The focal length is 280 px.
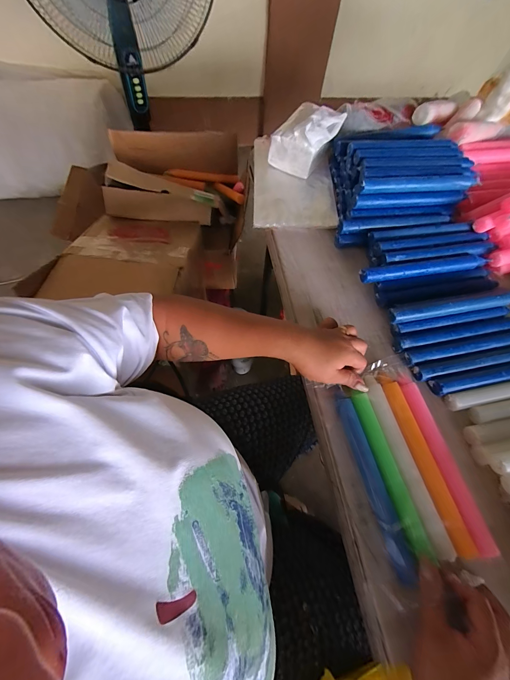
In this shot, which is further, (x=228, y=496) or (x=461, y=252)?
(x=461, y=252)

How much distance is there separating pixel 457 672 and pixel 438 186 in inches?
24.27

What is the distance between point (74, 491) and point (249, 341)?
8.77 inches

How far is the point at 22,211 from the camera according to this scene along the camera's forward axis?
1.54 meters

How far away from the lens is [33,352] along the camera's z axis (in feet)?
0.63

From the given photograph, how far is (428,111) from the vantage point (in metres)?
0.53

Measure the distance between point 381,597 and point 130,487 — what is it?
290 mm

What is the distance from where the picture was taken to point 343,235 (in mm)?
478

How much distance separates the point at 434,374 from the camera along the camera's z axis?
1.254 feet

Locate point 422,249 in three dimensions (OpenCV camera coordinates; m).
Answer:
(0.269, -0.146, 0.453)

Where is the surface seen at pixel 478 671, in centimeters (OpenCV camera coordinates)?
(18.3, 27.2, 23.0)

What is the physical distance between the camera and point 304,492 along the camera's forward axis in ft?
3.54

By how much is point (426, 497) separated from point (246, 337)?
0.27 m

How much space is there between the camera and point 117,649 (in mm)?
151

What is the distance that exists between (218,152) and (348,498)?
899mm

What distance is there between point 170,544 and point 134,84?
1.16 m

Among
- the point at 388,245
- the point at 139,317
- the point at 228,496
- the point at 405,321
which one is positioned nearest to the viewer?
the point at 228,496

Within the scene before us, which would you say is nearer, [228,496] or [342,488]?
[228,496]

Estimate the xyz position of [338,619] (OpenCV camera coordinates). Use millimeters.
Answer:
(123, 408, 410)

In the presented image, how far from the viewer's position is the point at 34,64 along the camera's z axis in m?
1.37

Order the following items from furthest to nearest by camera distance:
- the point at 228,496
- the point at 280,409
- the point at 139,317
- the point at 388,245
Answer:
the point at 280,409 → the point at 388,245 → the point at 139,317 → the point at 228,496

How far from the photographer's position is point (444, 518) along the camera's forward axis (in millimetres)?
304

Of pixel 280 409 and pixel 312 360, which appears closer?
pixel 312 360
